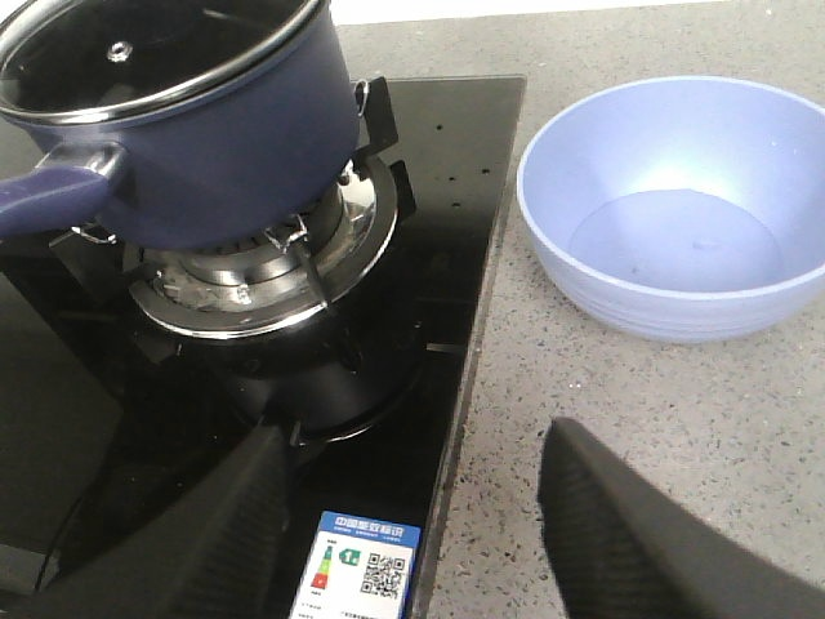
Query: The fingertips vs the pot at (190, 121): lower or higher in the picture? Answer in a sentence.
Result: The fingertips are lower in the picture.
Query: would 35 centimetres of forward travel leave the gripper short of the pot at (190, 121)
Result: no
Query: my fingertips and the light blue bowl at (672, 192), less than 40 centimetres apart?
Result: yes
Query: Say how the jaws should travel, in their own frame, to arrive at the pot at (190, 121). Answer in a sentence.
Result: Move 9.3 centimetres to the left, 4.6 centimetres up and 17.7 centimetres forward.
